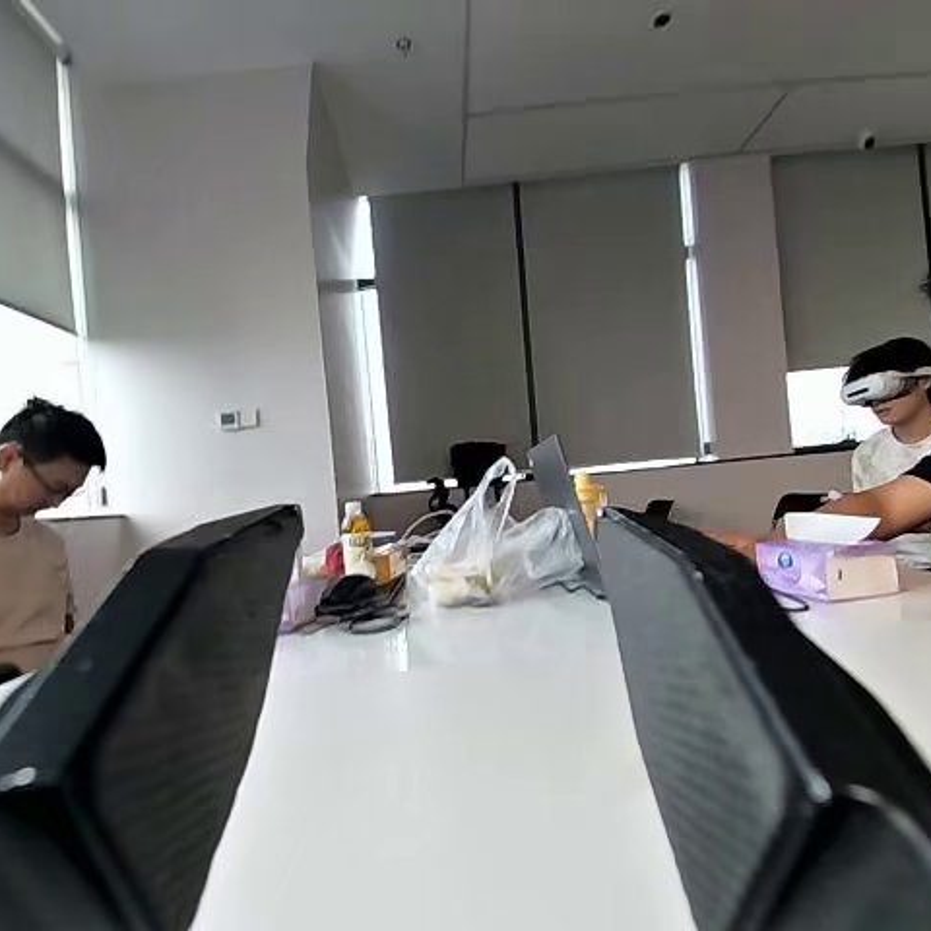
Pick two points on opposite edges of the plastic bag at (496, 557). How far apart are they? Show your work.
Physical size ≈ 17.2 cm
Edge pixels: (450, 522), (536, 588)
Size in the image = √((536 − 450)² + (588 − 522)²) = 108 px
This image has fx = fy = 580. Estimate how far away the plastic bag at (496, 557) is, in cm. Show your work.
Distance = focal length × physical size ÷ size in the image = 580 × 17.2 ÷ 108 = 92.4 cm
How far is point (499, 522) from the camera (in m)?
0.887
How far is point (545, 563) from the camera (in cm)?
92.9
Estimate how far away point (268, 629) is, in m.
0.088
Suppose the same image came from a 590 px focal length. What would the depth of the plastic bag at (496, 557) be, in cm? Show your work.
Distance = focal length × physical size ÷ size in the image = 590 × 17.2 ÷ 108 = 94.0 cm
